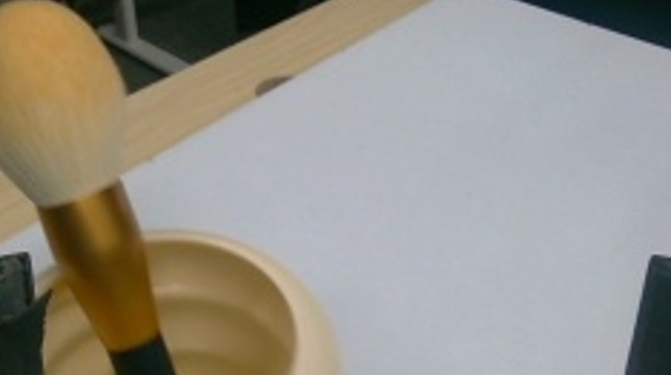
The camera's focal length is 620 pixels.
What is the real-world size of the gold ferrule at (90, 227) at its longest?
The span of the gold ferrule at (90, 227) along its longest direction is 4.4 cm.
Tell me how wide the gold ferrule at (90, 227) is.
The true width of the gold ferrule at (90, 227) is 2.2 cm.
